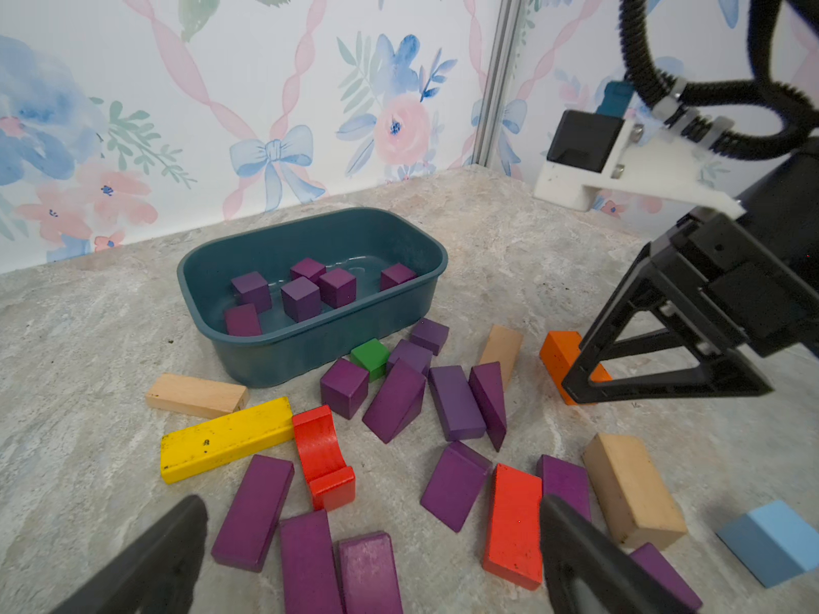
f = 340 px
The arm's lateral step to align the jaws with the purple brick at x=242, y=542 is 7.6 cm to the left.
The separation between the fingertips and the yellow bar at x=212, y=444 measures 18.9 cm.
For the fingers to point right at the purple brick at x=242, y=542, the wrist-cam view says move down.
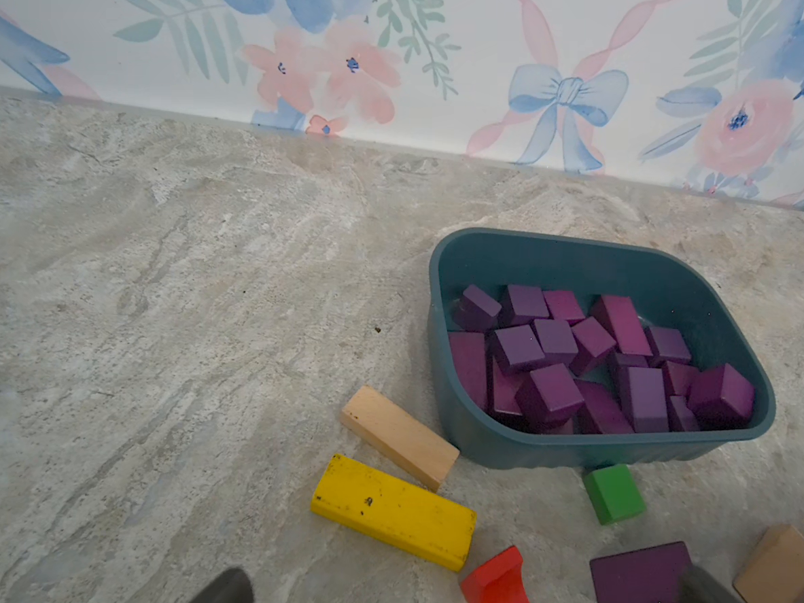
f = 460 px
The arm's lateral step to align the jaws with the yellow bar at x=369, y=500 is 5.4 cm to the left.
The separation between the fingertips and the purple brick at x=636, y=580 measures 21.0 cm.
